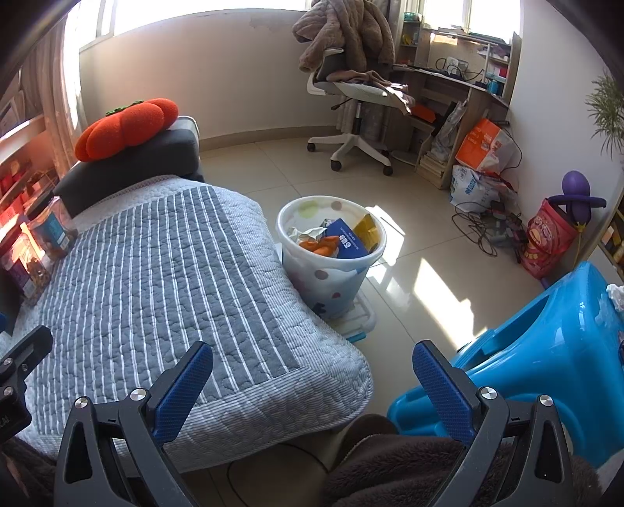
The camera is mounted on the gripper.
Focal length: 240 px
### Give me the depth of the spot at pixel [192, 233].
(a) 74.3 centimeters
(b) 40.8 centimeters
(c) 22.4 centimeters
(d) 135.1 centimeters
(b) 40.8 centimeters

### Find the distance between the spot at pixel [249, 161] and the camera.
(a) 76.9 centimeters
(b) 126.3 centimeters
(b) 126.3 centimeters

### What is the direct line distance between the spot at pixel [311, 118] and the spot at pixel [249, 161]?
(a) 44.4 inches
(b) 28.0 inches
(b) 28.0 inches

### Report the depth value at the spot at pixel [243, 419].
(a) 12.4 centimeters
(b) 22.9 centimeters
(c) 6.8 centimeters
(b) 22.9 centimeters

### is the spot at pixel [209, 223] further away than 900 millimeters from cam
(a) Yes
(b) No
(b) No

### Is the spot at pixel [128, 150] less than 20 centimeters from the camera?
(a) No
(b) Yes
(a) No

